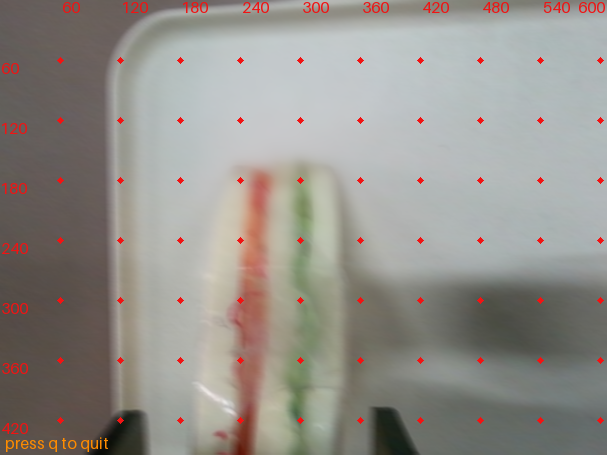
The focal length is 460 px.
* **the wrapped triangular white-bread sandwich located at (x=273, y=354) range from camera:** 137 millimeters
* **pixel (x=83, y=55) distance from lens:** 239 millimeters
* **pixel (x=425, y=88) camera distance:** 202 millimeters
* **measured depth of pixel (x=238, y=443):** 127 millimeters
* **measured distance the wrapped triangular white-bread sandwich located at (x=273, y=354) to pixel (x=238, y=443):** 27 millimeters
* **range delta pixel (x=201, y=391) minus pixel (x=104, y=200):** -110 millimeters
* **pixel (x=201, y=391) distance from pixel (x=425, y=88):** 152 millimeters
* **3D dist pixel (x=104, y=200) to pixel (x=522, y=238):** 203 millimeters
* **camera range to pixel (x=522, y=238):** 197 millimeters
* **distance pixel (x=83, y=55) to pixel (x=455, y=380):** 243 millimeters
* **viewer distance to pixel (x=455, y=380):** 205 millimeters
